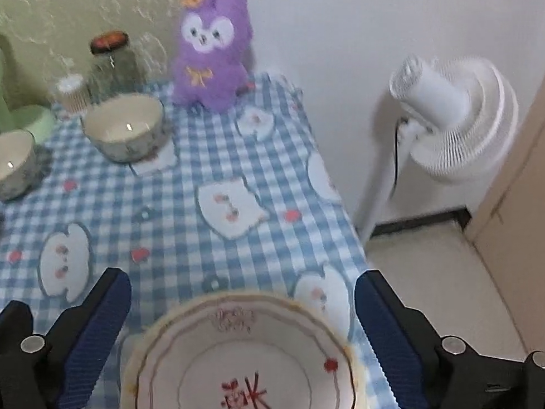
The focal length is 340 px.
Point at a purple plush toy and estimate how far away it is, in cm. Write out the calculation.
Position in the image: (211, 51)
Endpoints: (177, 44), (250, 51)
Size in pixels = sqrt((250 - 177)^2 + (51 - 44)^2) = 73 px
True size ≈ 12.5 cm
Distance = focal length * true size / size in pixels = 340 * 12.5 / 73 = 58.2 cm
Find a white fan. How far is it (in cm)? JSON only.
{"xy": [451, 118], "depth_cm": 58.4}
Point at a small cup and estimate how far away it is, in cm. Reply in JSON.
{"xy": [72, 94], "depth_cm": 57.2}
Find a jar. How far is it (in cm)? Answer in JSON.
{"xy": [111, 65], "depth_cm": 53.6}
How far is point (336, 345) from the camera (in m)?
0.261
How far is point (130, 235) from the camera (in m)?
0.413
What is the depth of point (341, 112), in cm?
80.1
